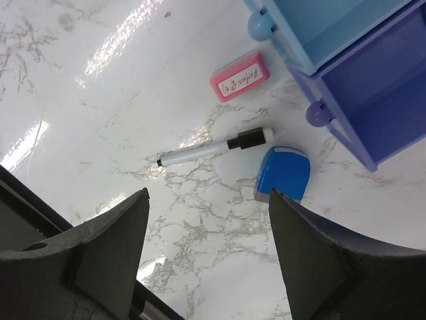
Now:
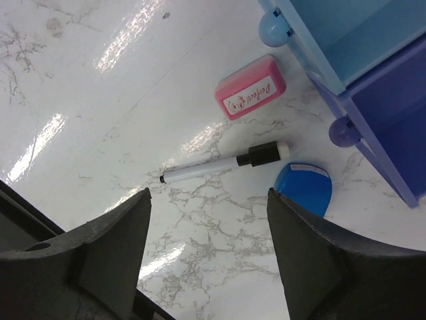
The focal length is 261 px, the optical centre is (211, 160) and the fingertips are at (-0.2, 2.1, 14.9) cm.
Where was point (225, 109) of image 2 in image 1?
[219, 92]
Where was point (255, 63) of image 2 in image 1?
[244, 56]
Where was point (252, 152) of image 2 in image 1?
[241, 136]
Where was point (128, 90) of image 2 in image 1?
[130, 80]
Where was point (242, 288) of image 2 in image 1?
[231, 269]
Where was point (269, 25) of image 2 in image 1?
[256, 22]
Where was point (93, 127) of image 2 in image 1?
[96, 114]
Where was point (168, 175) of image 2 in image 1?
[165, 159]
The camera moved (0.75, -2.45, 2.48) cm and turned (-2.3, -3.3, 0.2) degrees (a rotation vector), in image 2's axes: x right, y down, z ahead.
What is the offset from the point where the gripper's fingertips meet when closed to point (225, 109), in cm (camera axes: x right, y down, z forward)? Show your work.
Match in image 1: (219, 92)
Lens distortion: small
With the camera's turn undone = (219, 92) rotated by (2.3, 3.3, -0.2) degrees = (234, 80)
Parallax in y = 80 - 109 = -29 px
Pixels from centre = 80 - 160 = -80 px
Depth = (focal length · move down - pixels from centre · move ahead) / parallax = (261 · (-2.45) - (-80) · 2.48) / (-29) = (-639.45 - (-198.4)) / (-29) = -441.05 / (-29) = 15.2 cm
Right of the camera = (x - centre x) · depth / focal length = (225 - 211) · 15.2 / 261 = 0.8 cm
Down from the camera = (y - centre y) · depth / focal length = (109 - 160) · 15.2 / 261 = -3.0 cm
From the fingertips = (right, down, depth) - fingertips = (0.8, -3.0, 15.2) - (-0.2, 2.1, 14.9) = (1.0, -5.1, 0.3) cm
If I closed now, would that point be between the fingertips? no
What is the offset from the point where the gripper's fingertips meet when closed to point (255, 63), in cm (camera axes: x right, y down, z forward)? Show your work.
Match in image 1: (244, 56)
Lens distortion: small
With the camera's turn undone = (244, 56) rotated by (2.3, 3.3, -0.2) degrees = (260, 42)
Parallax in y = 42 - 63 = -21 px
Pixels from centre = 42 - 160 = -118 px
Depth = (focal length · move down - pixels from centre · move ahead) / parallax = (261 · (-2.45) - (-118) · 2.48) / (-21) = (-639.45 - (-292.64)) / (-21) = -346.81 / (-21) = 16.5 cm
Right of the camera = (x - centre x) · depth / focal length = (255 - 211) · 16.5 / 261 = 2.8 cm
Down from the camera = (y - centre y) · depth / focal length = (63 - 160) · 16.5 / 261 = -6.1 cm
From the fingertips = (right, down, depth) - fingertips = (2.8, -6.1, 16.5) - (-0.2, 2.1, 14.9) = (3.0, -8.2, 1.6) cm
If I closed now, would that point be between the fingertips? no
